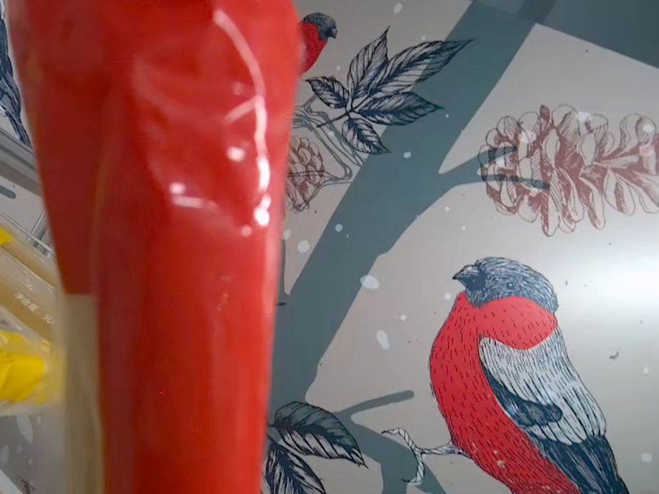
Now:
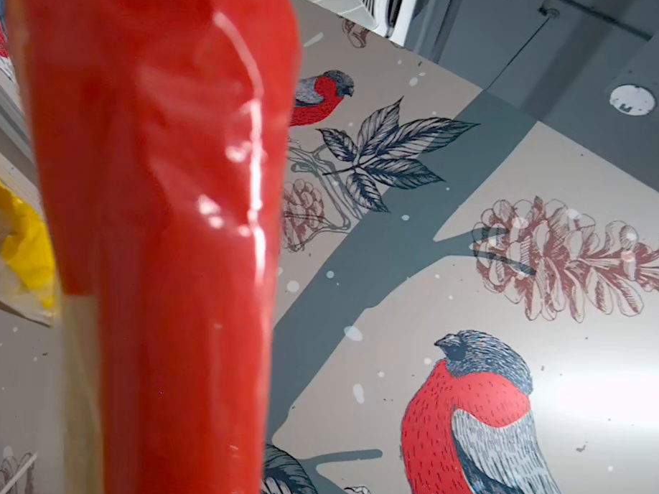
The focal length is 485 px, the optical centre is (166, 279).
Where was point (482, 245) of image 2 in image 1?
[490, 168]
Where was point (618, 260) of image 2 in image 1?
[636, 156]
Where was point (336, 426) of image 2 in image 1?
[365, 375]
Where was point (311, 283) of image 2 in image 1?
[321, 240]
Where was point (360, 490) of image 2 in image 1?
[396, 432]
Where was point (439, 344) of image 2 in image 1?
[458, 277]
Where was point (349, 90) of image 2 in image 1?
[332, 31]
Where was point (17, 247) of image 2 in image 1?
out of view
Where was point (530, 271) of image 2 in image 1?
[543, 185]
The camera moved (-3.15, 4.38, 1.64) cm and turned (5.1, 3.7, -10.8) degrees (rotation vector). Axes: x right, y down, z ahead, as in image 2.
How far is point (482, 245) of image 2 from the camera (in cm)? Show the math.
Match in image 1: (490, 168)
Lens distortion: small, but non-square pixels can throw off triangulation
Depth ~ 67.1 cm
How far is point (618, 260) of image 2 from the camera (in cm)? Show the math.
Match in image 1: (636, 156)
Lens distortion: small, but non-square pixels can throw off triangulation
Depth ~ 63.0 cm
